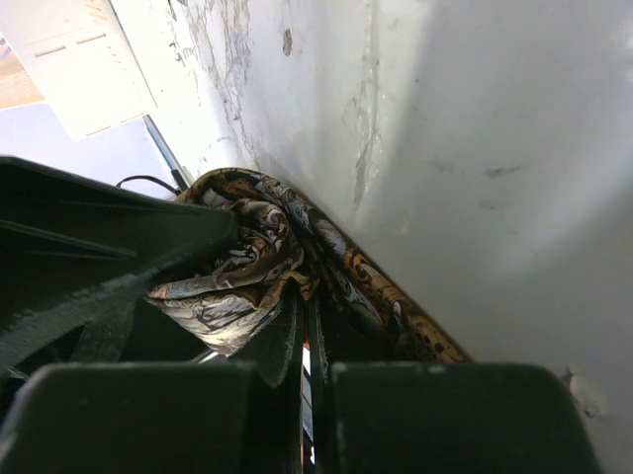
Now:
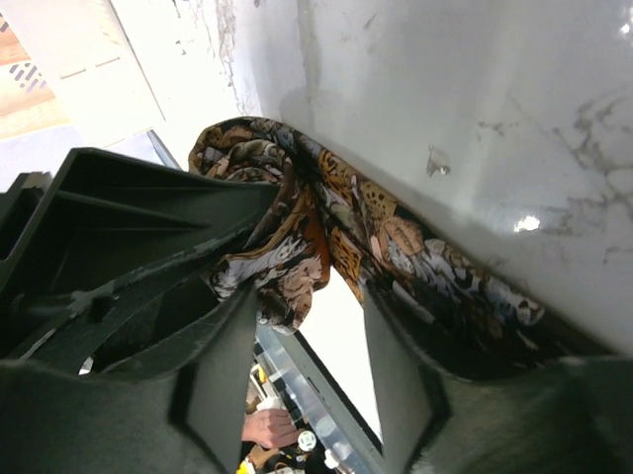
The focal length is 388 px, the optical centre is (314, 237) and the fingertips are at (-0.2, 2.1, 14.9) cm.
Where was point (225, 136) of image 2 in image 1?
[230, 184]
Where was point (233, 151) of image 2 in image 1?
[237, 205]
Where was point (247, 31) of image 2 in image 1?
[267, 74]
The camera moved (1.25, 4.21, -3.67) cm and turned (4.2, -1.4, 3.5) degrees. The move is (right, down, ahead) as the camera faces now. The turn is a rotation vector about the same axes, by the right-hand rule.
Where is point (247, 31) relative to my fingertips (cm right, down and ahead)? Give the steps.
In image 1: (267, 74)
Lens distortion: small
Corrected for the turn = (267, 74) rotated by (-4.2, 1.4, -3.5) degrees = (269, 110)
Parallax in y = 110 − 31 = 79 px
Pixels from centre = 110 − 237 = -127 px
Depth = (focal length × move down − pixels from centre × move ahead) ÷ parallax = (388 × 4.21 − (-127) × (-3.67)) ÷ 79 = (1633.48 − 466.09) ÷ 79 = 1167.39 ÷ 79 = 14.8 cm
Right of the camera = (x − centre x) × depth ÷ focal length = (247 − 314) × 14.8 ÷ 388 = -2.6 cm
Down from the camera = (y − centre y) × depth ÷ focal length = (31 − 237) × 14.8 ÷ 388 = -7.9 cm
From the fingertips = (right, down, depth) − fingertips = (-2.6, -7.9, 14.8) − (-0.2, 2.1, 14.9) = (-2.4, -10.0, -0.1) cm
Would the fingertips close on that exact spot? no
